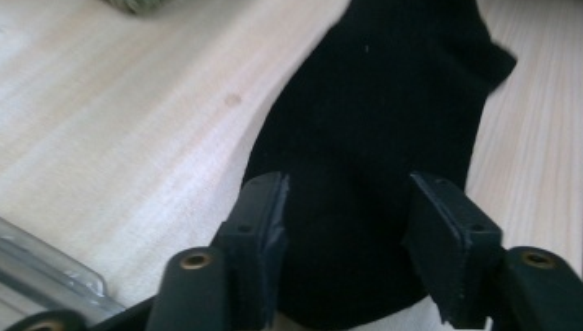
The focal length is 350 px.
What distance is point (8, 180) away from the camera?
4.21 inches

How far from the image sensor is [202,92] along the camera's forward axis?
0.136m

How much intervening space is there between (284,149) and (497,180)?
0.096 m

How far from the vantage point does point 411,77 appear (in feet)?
0.500

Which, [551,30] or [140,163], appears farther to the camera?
[551,30]

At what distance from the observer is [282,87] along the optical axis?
0.467ft

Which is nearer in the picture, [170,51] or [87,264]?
[87,264]

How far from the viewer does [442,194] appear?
3.29 inches

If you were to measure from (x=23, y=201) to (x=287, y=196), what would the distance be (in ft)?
0.250

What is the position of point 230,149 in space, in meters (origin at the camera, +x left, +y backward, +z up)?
(0.021, -0.126, 0.006)

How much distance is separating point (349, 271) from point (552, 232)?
101 millimetres

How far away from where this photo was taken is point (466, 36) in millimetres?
176

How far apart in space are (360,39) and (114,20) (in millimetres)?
102

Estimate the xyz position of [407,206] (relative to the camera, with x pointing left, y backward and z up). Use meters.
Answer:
(-0.033, -0.096, -0.011)

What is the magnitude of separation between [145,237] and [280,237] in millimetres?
48

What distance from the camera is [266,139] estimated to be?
115 mm

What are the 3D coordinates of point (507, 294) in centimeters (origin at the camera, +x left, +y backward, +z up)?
(-3.9, -6.1, -2.3)

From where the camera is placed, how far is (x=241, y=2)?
165mm

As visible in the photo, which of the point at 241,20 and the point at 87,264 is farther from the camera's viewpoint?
the point at 241,20

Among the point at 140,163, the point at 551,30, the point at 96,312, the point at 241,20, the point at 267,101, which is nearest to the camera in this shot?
the point at 96,312

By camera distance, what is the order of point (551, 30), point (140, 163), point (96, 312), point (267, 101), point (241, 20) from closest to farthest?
1. point (96, 312)
2. point (140, 163)
3. point (267, 101)
4. point (241, 20)
5. point (551, 30)

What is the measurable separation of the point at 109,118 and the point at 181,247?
52mm

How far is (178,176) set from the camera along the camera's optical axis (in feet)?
0.385
